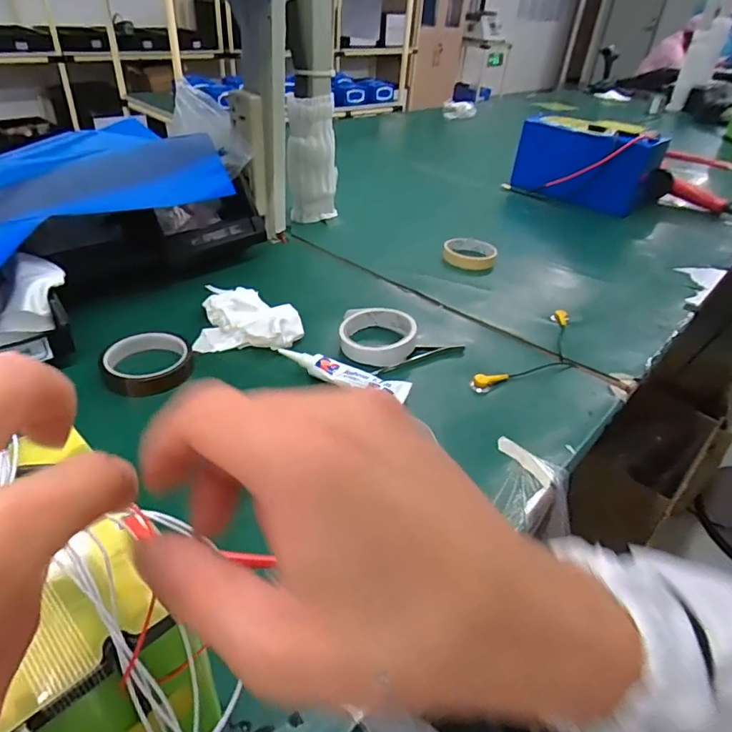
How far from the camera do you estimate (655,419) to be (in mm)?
1077

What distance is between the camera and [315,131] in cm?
79.7

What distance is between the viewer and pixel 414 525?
0.128 m

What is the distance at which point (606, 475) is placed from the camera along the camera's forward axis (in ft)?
2.967

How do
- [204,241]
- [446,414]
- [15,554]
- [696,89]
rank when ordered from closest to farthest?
[15,554] → [446,414] → [204,241] → [696,89]

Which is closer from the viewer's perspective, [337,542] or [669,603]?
[337,542]

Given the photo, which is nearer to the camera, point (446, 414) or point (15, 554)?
point (15, 554)

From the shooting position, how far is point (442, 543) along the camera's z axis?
0.130m

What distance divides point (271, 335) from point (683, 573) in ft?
1.416

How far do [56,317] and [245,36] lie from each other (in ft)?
1.431

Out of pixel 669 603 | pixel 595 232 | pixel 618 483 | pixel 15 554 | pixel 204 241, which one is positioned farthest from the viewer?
pixel 595 232

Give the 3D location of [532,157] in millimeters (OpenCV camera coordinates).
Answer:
(338, -422, 1031)

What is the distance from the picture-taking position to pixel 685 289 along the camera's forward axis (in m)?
0.781

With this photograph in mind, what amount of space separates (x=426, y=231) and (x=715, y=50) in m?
1.057

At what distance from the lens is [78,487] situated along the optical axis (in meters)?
0.135

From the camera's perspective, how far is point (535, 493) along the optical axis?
43.4cm

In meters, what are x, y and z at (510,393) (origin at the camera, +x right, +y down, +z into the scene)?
(0.156, 0.030, 0.547)

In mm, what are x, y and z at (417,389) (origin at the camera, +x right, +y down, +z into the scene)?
(55, 25, 540)

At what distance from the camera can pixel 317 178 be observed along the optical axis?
33.11 inches

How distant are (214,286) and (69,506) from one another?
1.966 ft

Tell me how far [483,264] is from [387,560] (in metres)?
0.702

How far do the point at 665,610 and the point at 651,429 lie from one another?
1040mm

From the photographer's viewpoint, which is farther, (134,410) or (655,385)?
(655,385)
